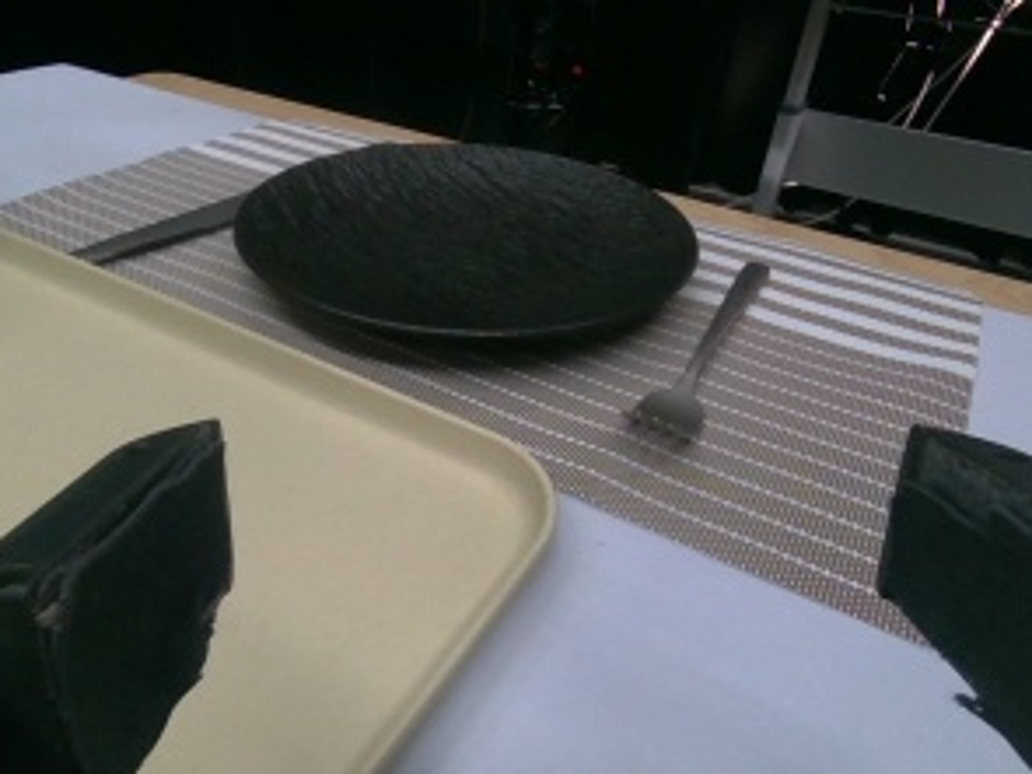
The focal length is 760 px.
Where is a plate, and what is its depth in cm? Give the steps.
Position in the image: (439, 239)
Opposite edges: (236, 241), (694, 241)
Size in the image = 694 - 236 = 458 px
Physical size ≈ 20.1 cm
Depth = focal length * physical size / size in the image = 760 * 20.1 / 458 = 33.4 cm
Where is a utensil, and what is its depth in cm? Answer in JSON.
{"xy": [215, 218], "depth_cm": 38.7}
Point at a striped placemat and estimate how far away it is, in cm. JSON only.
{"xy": [848, 358], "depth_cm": 31.2}
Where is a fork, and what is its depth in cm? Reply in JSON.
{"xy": [666, 411], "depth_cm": 27.4}
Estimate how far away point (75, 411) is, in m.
0.25
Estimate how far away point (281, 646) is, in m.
0.19
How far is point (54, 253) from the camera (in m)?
0.32
